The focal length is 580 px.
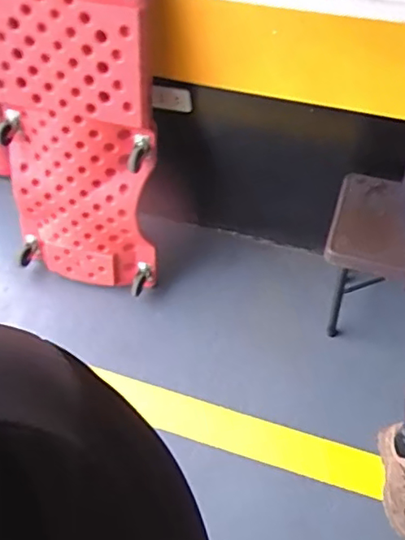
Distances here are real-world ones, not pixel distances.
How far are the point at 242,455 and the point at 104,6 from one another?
1.208 meters

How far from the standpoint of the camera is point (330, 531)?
1466mm

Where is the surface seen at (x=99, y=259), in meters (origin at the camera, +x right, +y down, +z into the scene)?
(-0.339, -0.036, 1.902)

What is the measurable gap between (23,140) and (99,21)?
51.2 cm

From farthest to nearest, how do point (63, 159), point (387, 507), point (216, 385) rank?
1. point (216, 385)
2. point (63, 159)
3. point (387, 507)

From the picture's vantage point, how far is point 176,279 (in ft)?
6.652

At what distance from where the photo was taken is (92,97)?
1.560 metres

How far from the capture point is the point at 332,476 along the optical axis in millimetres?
1494

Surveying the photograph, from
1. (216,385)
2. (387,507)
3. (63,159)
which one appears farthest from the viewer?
(216,385)

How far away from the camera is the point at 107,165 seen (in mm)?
1675

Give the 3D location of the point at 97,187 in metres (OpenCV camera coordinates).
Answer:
(-0.315, -0.248, 1.730)

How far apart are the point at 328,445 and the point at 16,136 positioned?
1.282 m

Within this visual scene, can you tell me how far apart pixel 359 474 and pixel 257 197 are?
36.35 inches

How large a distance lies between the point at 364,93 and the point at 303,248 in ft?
2.197

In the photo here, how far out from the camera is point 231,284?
195.1 centimetres

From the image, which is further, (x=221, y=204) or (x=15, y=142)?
(x=221, y=204)

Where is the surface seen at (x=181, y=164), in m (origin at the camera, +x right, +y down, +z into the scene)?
(-0.069, -0.354, 1.909)

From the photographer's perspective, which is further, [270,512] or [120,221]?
[120,221]

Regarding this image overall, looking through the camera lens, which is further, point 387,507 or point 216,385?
point 216,385

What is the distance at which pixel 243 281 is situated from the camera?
1.932 m

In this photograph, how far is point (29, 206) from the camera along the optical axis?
1.924 m

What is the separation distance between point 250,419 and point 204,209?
0.777m

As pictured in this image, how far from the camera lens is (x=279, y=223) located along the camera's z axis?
200.7 cm
